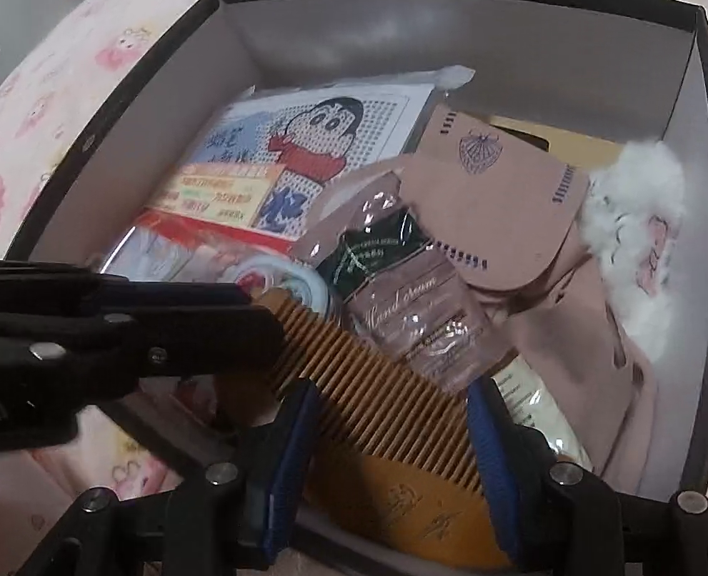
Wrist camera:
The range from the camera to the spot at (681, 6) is 12.3 cm.
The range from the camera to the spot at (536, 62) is 19.2 cm.
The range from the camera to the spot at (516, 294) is 14.1 cm.
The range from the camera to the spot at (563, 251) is 13.7 cm.
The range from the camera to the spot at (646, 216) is 14.0 cm.
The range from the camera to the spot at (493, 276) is 14.3 cm.
